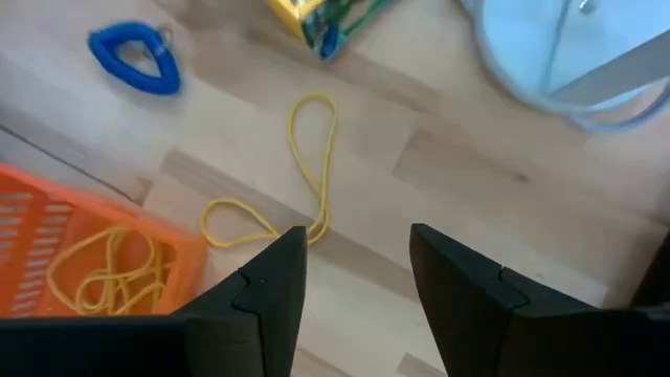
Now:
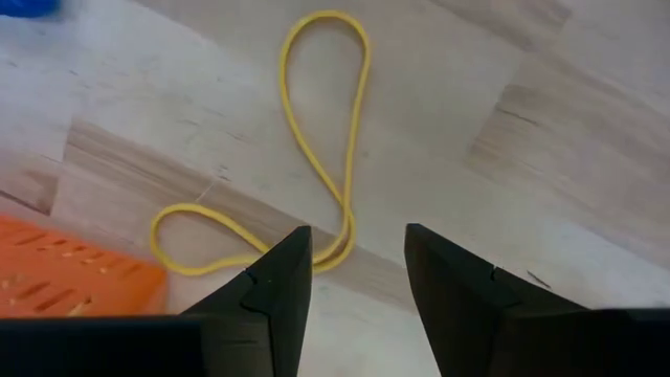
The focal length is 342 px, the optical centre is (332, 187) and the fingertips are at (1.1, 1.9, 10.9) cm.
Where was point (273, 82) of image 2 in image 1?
[285, 130]
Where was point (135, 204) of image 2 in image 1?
[196, 198]
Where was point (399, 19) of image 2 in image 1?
[352, 97]
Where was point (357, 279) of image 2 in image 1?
[330, 253]
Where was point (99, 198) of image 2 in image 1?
[176, 195]
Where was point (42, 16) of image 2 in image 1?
[171, 94]
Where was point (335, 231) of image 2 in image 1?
[315, 217]
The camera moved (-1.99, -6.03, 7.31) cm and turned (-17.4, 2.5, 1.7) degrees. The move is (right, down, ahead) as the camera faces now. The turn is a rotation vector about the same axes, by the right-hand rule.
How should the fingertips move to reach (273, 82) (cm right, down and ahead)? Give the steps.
In image 1: (285, 130)
Lens distortion: small
Corrected for the turn = (285, 130) rotated by (17.4, -2.5, -1.7) degrees = (260, 15)
Disparity in y = 15 - 82 = -67 px
Pixels from centre = 15 - 187 = -172 px
Depth = (focal length * move down - pixels from centre * move ahead) / disparity = (342 * (-6.03) - (-172) * 7.31) / (-67) = (-2062.26 - (-1257.32)) / (-67) = -804.94 / (-67) = 12.0 cm
Right of the camera = (x - centre x) * depth / focal length = (273 - 332) * 12.0 / 342 = -2.1 cm
Down from the camera = (y - centre y) * depth / focal length = (82 - 187) * 12.0 / 342 = -3.7 cm
Offset = (right, down, depth) - fingertips = (-2.1, -3.7, 12.0) - (1.1, 1.9, 10.9) = (-3.2, -5.6, 1.1) cm
If I closed now, would that point be between the fingertips? no
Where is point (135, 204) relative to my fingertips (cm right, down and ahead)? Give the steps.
In image 1: (196, 198)
Lens distortion: small
Corrected for the turn = (196, 198) rotated by (17.4, -2.5, -1.7) degrees = (172, 96)
Disparity in y = 96 - 204 = -108 px
Pixels from centre = 96 - 187 = -91 px
Depth = (focal length * move down - pixels from centre * move ahead) / disparity = (342 * (-6.03) - (-91) * 7.31) / (-108) = (-2062.26 - (-665.21)) / (-108) = -1397.05 / (-108) = 12.9 cm
Right of the camera = (x - centre x) * depth / focal length = (135 - 332) * 12.9 / 342 = -7.4 cm
Down from the camera = (y - centre y) * depth / focal length = (204 - 187) * 12.9 / 342 = 0.6 cm
Offset = (right, down, depth) - fingertips = (-7.4, 0.6, 12.9) - (1.1, 1.9, 10.9) = (-8.5, -1.3, 2.0) cm
If I closed now, would that point be between the fingertips? no
